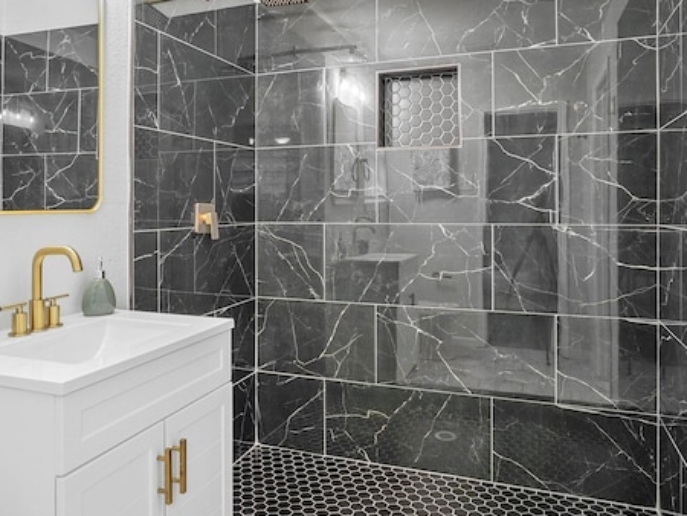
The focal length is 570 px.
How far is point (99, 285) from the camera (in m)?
1.872
